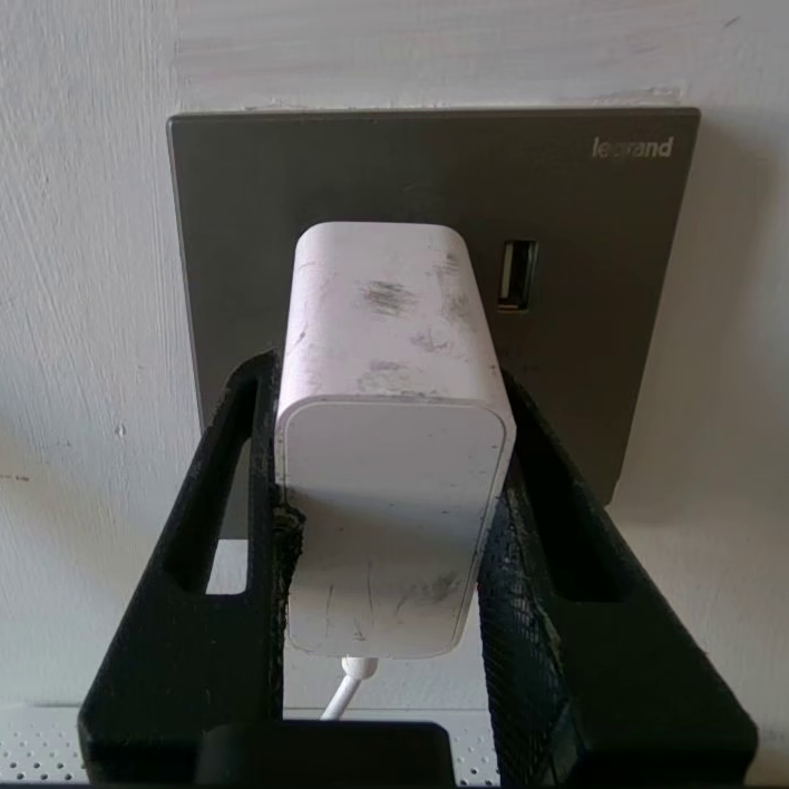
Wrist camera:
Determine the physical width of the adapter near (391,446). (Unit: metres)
0.029 metres.
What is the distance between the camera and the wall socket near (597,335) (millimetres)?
129 millimetres.
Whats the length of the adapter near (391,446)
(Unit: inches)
2.7 inches.
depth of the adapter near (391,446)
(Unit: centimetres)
8.9 centimetres.
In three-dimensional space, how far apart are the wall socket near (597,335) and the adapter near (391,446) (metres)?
0.060 metres.
